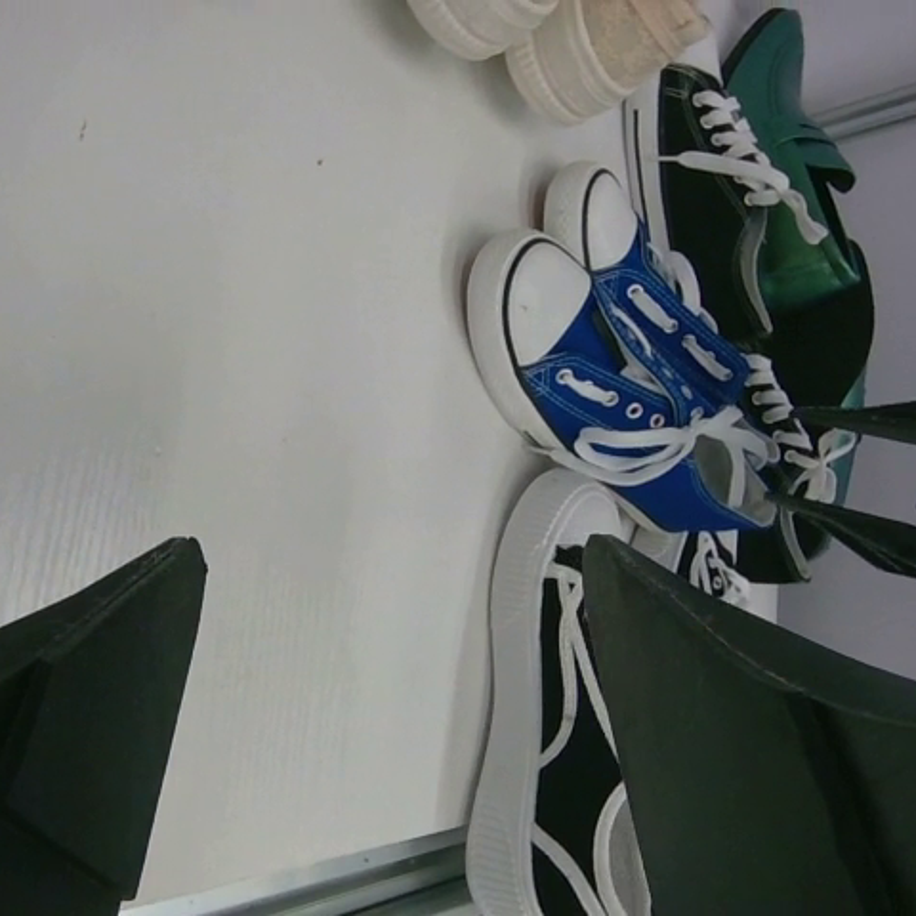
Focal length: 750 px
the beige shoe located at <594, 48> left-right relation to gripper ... right
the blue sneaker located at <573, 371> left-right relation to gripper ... right
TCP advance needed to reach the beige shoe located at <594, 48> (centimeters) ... 32.1
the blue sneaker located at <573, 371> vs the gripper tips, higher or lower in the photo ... higher
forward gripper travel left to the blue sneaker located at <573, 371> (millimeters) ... 221
